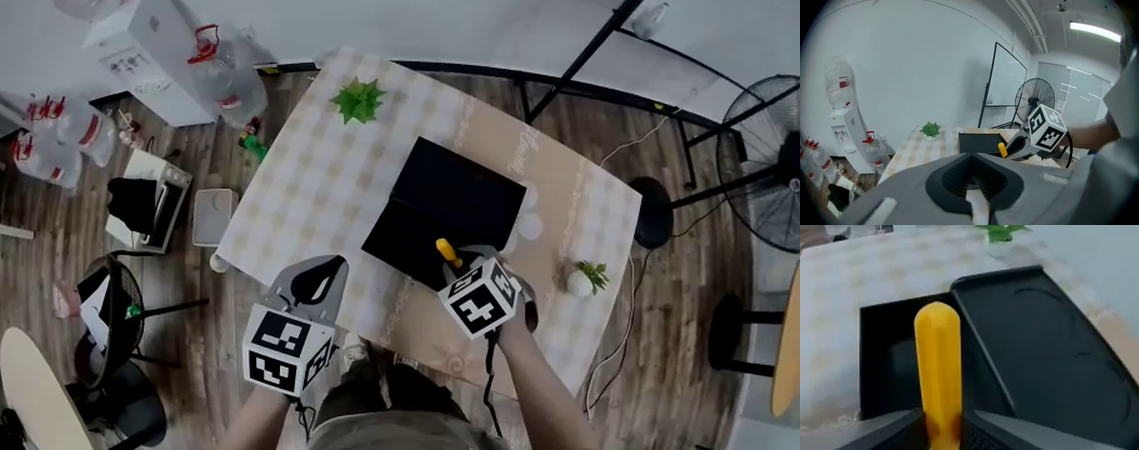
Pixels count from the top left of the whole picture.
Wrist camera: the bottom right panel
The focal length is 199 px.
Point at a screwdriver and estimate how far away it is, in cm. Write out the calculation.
Position in the image: (939, 376)
Edge pixels: (920, 386), (961, 385)
Size in the image = sqrt((961 - 920)**2 + (386 - 385)**2) = 41 px
Actual size ~ 2.1 cm
Depth = focal length * actual size / size in the image = 199 * 2.1 / 41 = 10.2 cm
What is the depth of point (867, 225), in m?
1.813
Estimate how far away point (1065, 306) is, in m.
0.227
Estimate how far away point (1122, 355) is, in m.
0.259
